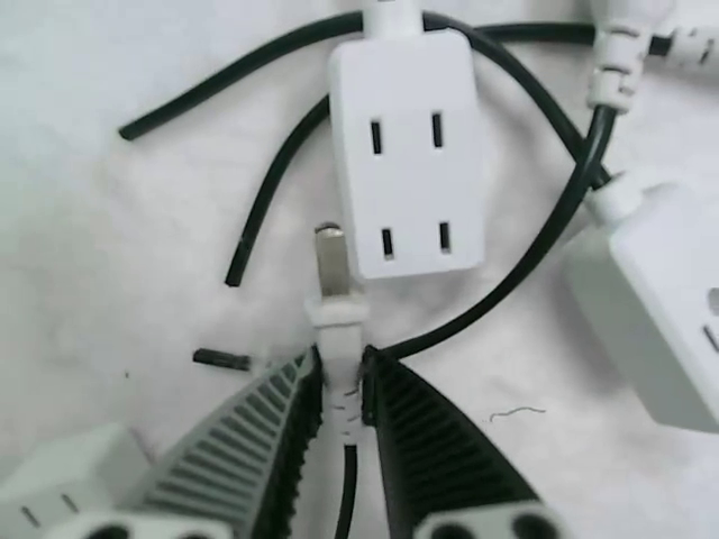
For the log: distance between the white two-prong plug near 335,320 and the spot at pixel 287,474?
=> The real-world distance between the white two-prong plug near 335,320 and the spot at pixel 287,474 is approximately 3.3 cm.
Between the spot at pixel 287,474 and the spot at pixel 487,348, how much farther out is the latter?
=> Relative to the camera, the spot at pixel 487,348 is deeper than the spot at pixel 287,474 by 4.1 cm.
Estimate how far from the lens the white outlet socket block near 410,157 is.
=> As far as I can tell, the white outlet socket block near 410,157 is 10.1 cm from the camera.
